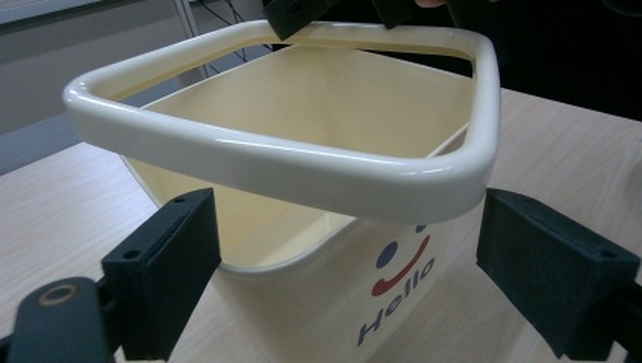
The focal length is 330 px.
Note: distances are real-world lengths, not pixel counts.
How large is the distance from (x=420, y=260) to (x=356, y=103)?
126mm

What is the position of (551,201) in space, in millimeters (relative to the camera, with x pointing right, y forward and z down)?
(203, 287, 18)

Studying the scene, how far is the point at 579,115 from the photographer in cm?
37.8

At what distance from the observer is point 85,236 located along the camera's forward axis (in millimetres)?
322

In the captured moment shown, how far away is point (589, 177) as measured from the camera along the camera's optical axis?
30.4cm

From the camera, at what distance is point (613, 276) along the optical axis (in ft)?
0.19

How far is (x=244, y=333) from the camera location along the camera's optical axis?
0.23 m

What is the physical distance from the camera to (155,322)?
0.208ft

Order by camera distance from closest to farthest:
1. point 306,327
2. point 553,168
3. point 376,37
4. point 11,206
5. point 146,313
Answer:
point 146,313 < point 306,327 < point 376,37 < point 553,168 < point 11,206

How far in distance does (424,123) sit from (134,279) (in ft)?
0.63

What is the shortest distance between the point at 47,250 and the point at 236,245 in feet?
0.64

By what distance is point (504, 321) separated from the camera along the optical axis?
215 mm

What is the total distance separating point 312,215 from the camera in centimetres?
29.9

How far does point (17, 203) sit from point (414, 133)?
1.471ft

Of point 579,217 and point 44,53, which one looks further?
point 44,53

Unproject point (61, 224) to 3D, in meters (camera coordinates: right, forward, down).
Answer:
(-0.272, 0.341, 0.045)

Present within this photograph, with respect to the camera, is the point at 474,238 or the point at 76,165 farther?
the point at 76,165
